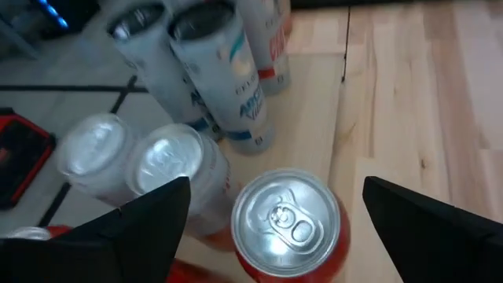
<question>The white can @ 95,148: still ahead of the fingertips after they advance 20 centimeters in the direction they face?
a. No
b. Yes</question>
<answer>a</answer>
<question>Suppose you drive the end effector forward by 20 centimeters. Would you still come up short of the silver-topped can @ 210,46?
a. Yes
b. No</question>
<answer>b</answer>
<question>How far across, left or right, is the white can @ 95,148 from the jaws?
a. left: 12.7 centimeters
b. right: 12.7 centimeters</question>
<answer>a</answer>
<question>What side-to-side motion aligns the claw with the silver-topped can @ 210,46?
a. left: 4.2 centimeters
b. right: 4.2 centimeters</question>
<answer>a</answer>
<question>If I want the jaws centered on the silver-topped can @ 210,46 vertically in the wrist view, how far up or down do I go?
a. down: 5.9 centimeters
b. up: 5.9 centimeters</question>
<answer>b</answer>
